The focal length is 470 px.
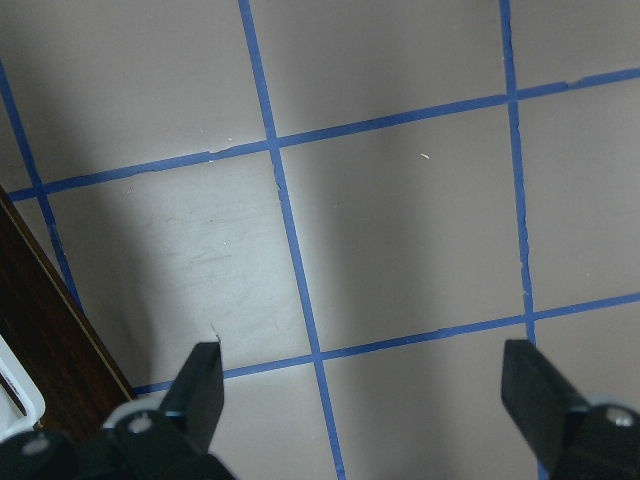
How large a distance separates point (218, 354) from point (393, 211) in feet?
1.186

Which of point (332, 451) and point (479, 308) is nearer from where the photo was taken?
point (479, 308)

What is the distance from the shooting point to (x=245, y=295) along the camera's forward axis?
49.7 centimetres

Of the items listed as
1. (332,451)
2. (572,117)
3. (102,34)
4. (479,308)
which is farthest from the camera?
(332,451)

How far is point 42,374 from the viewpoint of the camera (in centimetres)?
40.2

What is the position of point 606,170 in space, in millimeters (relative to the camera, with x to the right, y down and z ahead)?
(284, -69, 477)

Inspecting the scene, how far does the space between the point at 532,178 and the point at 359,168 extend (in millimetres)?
177

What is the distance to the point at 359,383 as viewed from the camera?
529mm

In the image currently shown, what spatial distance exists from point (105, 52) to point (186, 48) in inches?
2.94

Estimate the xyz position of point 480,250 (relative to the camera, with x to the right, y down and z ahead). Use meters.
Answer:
(0.161, 0.013, 0.494)

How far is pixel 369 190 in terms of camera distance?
1.553 ft

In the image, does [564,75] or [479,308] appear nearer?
[564,75]

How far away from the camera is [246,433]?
540 mm

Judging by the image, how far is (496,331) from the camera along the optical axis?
1.702ft

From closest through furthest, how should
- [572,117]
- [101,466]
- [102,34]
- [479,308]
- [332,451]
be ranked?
[101,466]
[102,34]
[572,117]
[479,308]
[332,451]

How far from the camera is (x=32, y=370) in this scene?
1.291 ft

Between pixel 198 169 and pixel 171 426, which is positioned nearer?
pixel 171 426

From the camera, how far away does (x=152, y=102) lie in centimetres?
44.5

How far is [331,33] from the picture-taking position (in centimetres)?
43.5

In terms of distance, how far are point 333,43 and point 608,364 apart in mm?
464

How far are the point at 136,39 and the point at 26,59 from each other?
104mm

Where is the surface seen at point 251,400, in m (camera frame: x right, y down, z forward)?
(-0.087, 0.183, 0.529)

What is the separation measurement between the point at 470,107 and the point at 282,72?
185mm
